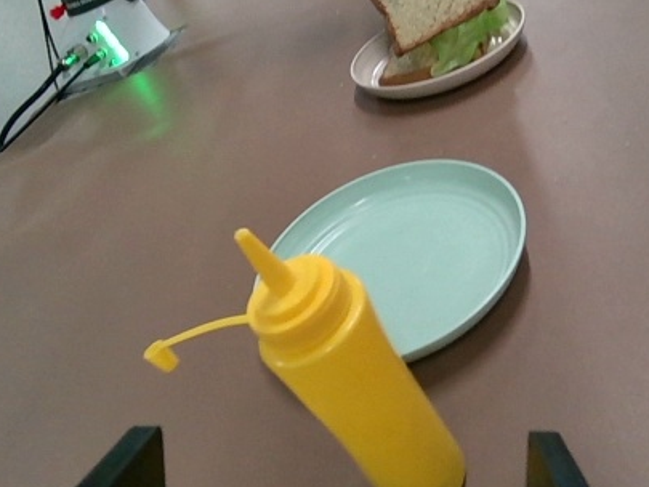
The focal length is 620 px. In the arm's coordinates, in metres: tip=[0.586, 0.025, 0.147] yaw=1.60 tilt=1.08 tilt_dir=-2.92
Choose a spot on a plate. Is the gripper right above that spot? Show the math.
Plate: at (412, 247)
Going straight down, the gripper lands: below the picture
Gap right in the picture ~ -0.020 m
Gap up in the picture ~ 0.252 m
Picture right, in the arm's axes = (cos(yaw), sin(yaw)) = (cos(1.60), sin(1.60)) = (-0.029, 1.000)
Picture up, in the arm's axes = (-sin(yaw), cos(yaw)) = (-1.000, -0.029)
Move = gap right * picture right + gap up * picture up = -0.020 * (-0.029, 1.000) + 0.252 * (-1.000, -0.029) = (-0.251, -0.027) m
Goal = tip + move = (0.586, 0.025) + (-0.251, -0.027) = (0.335, -0.002) m
Length of the move = sqrt((-0.251)**2 + (-0.027)**2) = 0.252 m
Lined up (within 0.02 m)? 0.252 >= 0.02, so no
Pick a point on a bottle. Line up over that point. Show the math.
Bottle: at (356, 383)
Going straight down, the gripper lands: below the picture
Gap right in the picture ~ -0.016 m
Gap up in the picture ~ 0.054 m
Picture right, in the arm's axes = (cos(yaw), sin(yaw)) = (cos(1.60), sin(1.60)) = (-0.029, 1.000)
Picture up, in the arm's axes = (-sin(yaw), cos(yaw)) = (-1.000, -0.029)
Move = gap right * picture right + gap up * picture up = -0.016 * (-0.029, 1.000) + 0.054 * (-1.000, -0.029) = (-0.054, -0.018) m
Goal = tip + move = (0.586, 0.025) + (-0.054, -0.018) = (0.532, 0.007) m
Length of the move = sqrt((-0.054)**2 + (-0.018)**2) = 0.057 m
Already lined up (within 0.02 m)? 0.057 >= 0.02, so no
